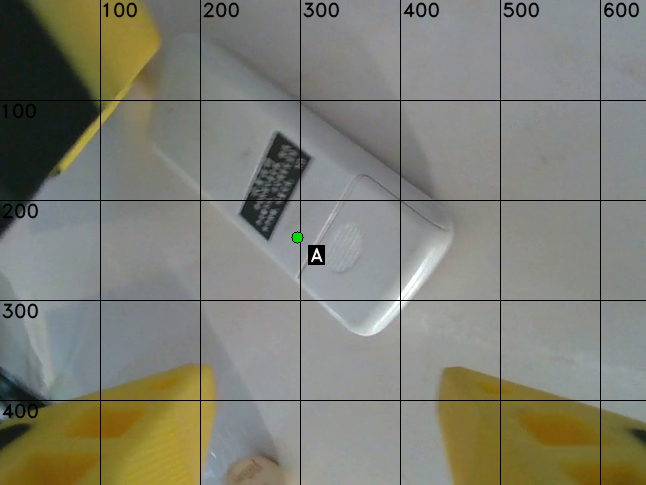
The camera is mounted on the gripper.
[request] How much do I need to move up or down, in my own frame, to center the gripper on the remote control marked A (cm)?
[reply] up 1.0
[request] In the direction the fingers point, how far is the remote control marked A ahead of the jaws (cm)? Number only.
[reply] 5.8
